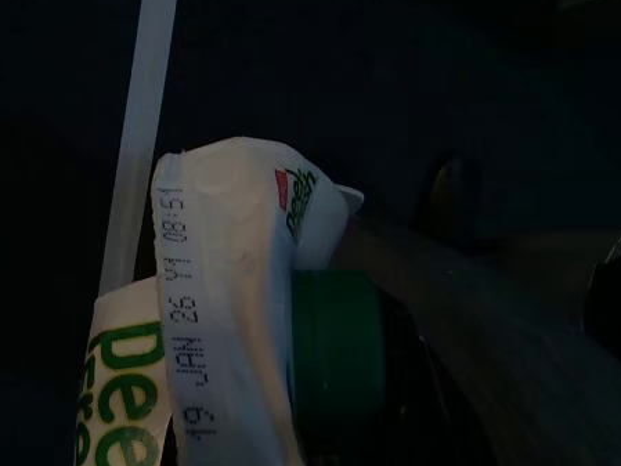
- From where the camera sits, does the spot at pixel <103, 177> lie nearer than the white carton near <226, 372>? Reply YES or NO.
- NO
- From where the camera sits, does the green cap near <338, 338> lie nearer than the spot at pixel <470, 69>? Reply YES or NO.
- YES
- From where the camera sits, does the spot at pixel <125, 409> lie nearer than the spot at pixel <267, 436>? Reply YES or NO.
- NO
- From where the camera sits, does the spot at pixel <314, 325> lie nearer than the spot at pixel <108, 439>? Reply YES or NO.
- YES
